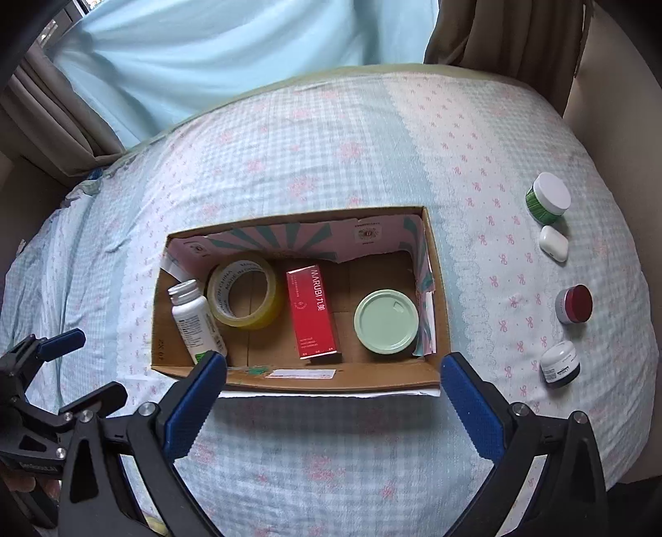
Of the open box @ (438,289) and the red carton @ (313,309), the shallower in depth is the open box.
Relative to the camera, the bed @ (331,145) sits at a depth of 37.4 centimeters.
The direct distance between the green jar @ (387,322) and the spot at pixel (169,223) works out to 41.3 centimeters.
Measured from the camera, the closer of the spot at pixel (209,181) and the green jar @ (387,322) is the green jar @ (387,322).
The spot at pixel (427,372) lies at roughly 19.9 centimeters from the camera.
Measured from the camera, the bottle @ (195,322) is 25.4 centimeters away.
